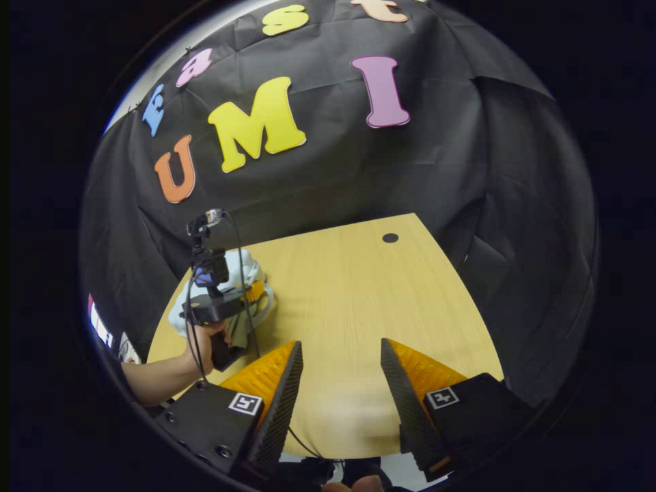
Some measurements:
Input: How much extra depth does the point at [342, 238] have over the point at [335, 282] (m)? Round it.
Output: 0.18m
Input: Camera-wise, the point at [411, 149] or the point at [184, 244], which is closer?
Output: the point at [411, 149]
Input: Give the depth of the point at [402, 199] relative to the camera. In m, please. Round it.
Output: 0.78m
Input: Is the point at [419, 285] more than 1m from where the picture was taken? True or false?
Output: false
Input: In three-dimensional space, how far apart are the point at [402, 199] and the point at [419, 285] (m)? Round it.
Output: 0.43m
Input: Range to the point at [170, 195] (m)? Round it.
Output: 0.78m
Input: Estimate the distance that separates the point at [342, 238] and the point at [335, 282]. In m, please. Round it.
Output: 0.24m
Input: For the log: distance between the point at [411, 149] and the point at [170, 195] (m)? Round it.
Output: 1.05m
